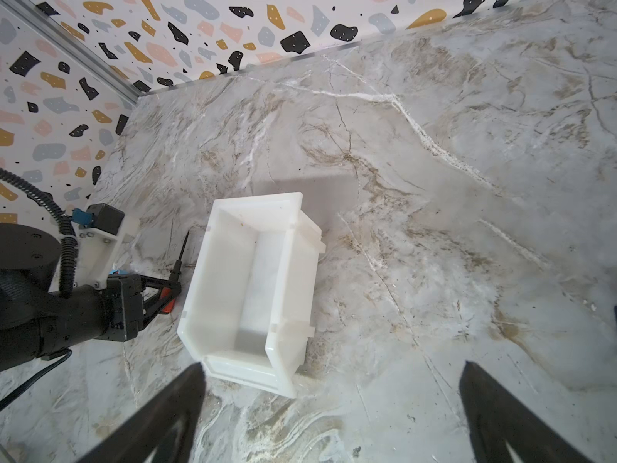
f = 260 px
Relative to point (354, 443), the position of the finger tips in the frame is higher.
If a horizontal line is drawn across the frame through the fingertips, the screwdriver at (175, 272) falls above it.
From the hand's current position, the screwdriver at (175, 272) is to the left.
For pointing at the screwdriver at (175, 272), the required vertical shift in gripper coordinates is down.
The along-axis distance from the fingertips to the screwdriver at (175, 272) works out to 26.5 centimetres.
